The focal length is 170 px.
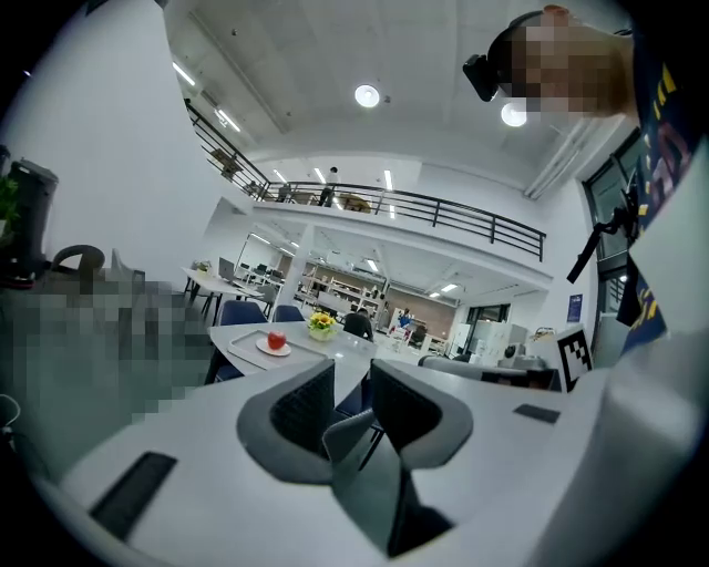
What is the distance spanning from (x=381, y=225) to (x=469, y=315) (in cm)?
504.1

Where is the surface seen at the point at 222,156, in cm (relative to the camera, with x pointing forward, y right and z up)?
(303.7, -335.5, 317.3)

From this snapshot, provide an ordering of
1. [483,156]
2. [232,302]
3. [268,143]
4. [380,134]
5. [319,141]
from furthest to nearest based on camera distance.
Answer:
[268,143]
[319,141]
[380,134]
[483,156]
[232,302]

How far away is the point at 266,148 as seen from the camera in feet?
16.279

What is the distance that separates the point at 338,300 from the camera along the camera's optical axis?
3255mm

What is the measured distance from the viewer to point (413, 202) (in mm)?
3329

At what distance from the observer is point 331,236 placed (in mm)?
4947

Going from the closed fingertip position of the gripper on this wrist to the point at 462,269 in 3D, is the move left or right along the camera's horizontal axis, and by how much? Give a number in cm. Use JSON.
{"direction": "right", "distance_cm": 259.4}

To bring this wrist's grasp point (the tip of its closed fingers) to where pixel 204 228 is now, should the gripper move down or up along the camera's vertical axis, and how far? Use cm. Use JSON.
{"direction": "up", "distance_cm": 94.8}

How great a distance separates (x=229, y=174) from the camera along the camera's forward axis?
11.437ft

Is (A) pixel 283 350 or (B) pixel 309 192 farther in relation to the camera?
(B) pixel 309 192

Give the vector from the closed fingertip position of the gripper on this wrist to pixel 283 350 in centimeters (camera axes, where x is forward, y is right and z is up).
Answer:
(53.9, -30.5, -24.3)

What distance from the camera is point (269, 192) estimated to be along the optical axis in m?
4.711

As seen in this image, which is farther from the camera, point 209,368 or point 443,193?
point 443,193

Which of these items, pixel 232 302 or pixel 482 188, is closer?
pixel 232 302

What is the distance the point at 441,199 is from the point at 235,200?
4994 millimetres

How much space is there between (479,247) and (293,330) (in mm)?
3220

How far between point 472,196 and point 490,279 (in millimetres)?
2005

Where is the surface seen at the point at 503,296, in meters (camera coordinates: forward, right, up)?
(3.582, 3.983, -0.419)

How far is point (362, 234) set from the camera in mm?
3303

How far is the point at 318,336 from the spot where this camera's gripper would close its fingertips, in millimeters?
978

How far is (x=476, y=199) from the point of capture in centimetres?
305.7

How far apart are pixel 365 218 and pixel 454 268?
243.4cm

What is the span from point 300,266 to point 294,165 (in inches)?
205.68

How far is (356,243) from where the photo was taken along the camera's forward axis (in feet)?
15.738

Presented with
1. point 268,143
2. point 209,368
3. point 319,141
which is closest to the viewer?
point 209,368

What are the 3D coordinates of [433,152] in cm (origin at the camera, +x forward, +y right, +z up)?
(315.4, 188.1, 301.8)
